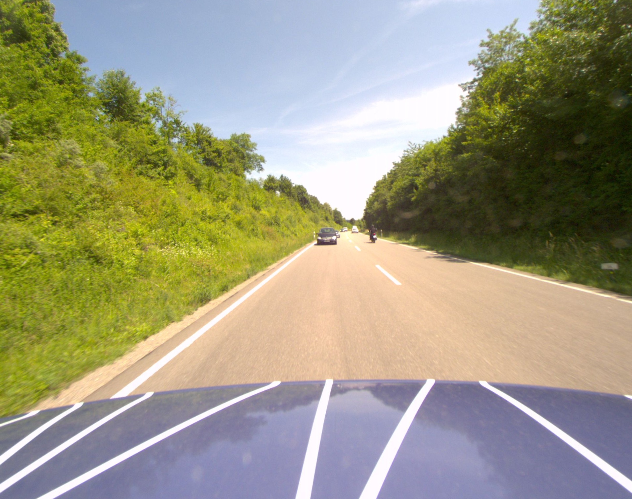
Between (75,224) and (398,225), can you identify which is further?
(398,225)

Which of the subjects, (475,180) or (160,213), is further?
(475,180)

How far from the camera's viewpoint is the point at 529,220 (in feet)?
50.1

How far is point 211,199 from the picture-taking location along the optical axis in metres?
35.1

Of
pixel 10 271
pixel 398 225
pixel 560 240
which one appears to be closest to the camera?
pixel 10 271

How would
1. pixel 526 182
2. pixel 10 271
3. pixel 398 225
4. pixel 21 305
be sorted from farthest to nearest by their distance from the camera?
1. pixel 398 225
2. pixel 526 182
3. pixel 10 271
4. pixel 21 305

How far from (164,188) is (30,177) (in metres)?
10.3

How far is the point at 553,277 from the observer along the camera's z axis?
29.0ft

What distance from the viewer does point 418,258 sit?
15176mm

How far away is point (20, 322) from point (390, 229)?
199 ft

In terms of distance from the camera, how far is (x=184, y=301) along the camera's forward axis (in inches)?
310

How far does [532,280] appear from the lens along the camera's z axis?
28.4ft

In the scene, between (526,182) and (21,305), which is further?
(526,182)

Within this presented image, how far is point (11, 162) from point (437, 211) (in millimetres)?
29314

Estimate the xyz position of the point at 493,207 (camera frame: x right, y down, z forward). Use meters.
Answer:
(11.58, -2.72, 18.72)

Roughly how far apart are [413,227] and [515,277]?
107 ft

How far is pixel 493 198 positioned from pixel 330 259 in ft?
36.8

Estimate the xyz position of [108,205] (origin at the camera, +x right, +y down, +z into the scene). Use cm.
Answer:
(-921, -201, 1378)

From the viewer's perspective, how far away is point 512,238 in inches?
668

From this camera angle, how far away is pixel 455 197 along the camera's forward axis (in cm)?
2480

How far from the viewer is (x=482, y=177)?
64.2 ft

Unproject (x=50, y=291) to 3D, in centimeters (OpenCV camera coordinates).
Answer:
(-619, 97, 743)

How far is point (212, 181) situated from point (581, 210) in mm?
35804
